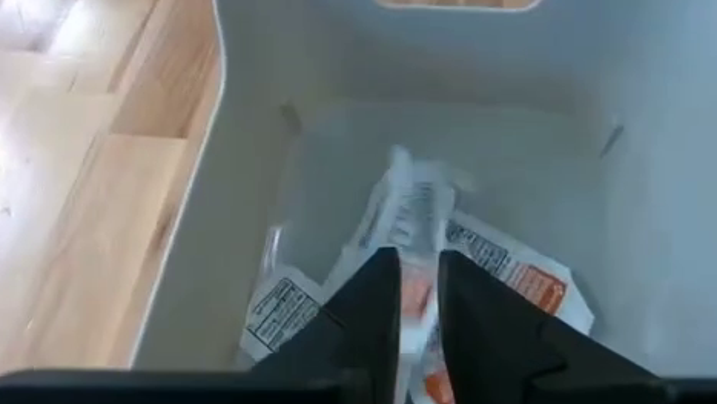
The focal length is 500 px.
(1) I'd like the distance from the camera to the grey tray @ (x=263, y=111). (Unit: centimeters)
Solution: 18.0
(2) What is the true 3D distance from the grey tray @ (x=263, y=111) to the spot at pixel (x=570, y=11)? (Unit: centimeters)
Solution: 10.9
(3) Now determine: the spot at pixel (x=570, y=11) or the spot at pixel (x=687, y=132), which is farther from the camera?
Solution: spot at pixel (x=570, y=11)
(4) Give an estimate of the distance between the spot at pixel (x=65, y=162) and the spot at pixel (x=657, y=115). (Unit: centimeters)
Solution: 23.4
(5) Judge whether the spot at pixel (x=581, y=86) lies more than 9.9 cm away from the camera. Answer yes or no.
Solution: Yes
